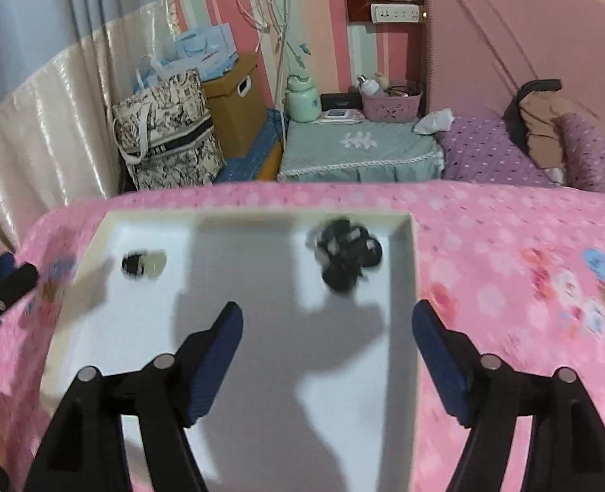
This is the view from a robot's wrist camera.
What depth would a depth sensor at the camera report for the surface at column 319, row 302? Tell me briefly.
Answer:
Somewhere near 8.8 in.
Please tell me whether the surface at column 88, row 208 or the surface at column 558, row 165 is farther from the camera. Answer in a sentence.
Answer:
The surface at column 558, row 165 is farther.
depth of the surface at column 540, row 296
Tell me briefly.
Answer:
6.8 in.
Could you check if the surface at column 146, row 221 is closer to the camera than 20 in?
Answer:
Yep.
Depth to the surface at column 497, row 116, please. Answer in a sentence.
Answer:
It's about 27.4 in away.
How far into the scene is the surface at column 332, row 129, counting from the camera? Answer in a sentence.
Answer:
I'd estimate 33.8 in.
